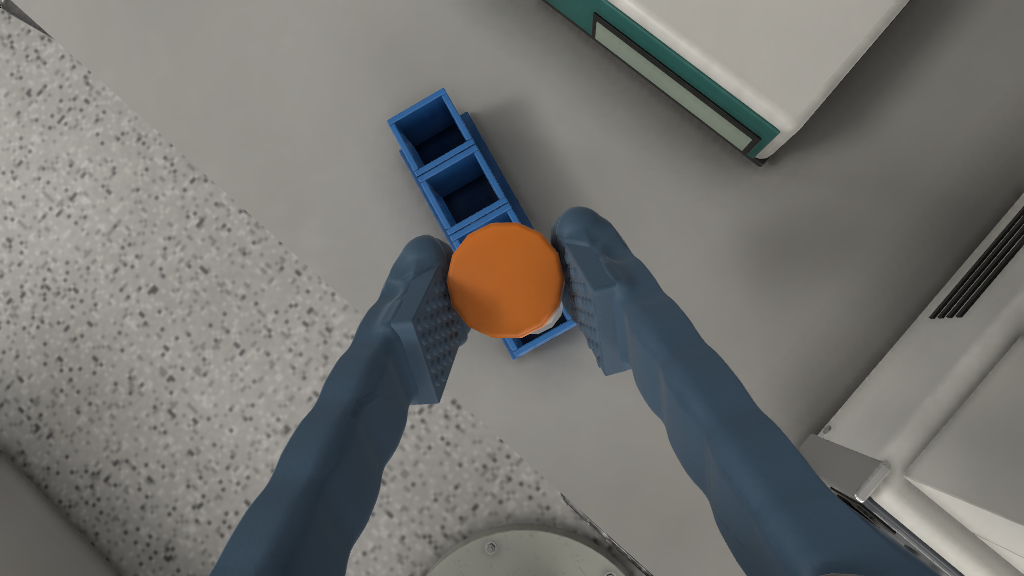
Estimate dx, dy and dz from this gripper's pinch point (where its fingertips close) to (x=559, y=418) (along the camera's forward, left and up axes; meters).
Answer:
(0.230, -0.032, -0.092)

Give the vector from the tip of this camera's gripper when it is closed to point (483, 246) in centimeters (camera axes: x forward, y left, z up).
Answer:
(-1.8, 0.7, 0.7)

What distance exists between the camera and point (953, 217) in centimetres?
39.4

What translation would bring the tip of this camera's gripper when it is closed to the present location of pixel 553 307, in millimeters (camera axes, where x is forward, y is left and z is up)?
(-21, -11, -9)

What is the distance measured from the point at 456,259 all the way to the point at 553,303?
2.8cm

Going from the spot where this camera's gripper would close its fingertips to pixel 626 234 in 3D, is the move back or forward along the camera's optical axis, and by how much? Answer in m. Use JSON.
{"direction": "forward", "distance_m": 0.236}

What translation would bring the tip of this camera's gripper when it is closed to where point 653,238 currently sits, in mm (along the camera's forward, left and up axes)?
(234, -96, 29)

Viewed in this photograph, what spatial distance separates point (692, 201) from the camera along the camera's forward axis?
41.0 centimetres

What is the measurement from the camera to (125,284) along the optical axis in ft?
4.629

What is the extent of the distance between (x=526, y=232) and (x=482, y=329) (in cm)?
2.8

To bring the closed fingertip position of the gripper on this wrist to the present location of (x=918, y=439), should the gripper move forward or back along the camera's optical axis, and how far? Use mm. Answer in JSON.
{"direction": "forward", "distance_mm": 116}

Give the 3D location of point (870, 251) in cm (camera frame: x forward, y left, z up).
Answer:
(39.7, -23.4, 2.4)

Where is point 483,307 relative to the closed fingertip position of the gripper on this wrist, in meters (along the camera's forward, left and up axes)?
(-0.019, 0.007, -0.009)

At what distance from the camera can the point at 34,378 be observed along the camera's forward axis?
4.638 feet

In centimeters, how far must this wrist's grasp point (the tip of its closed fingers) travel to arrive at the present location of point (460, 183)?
24.8

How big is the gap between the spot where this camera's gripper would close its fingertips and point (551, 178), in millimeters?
256

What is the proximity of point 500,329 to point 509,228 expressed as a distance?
26mm

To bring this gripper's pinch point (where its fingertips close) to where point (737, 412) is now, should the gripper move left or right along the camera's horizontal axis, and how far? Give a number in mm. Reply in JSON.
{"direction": "right", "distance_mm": 37}

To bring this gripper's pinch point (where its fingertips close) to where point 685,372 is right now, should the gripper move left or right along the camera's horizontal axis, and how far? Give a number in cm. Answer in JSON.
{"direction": "right", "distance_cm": 3.1}

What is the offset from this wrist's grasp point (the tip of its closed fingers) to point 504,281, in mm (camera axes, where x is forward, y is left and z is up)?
(-19, 1, -3)
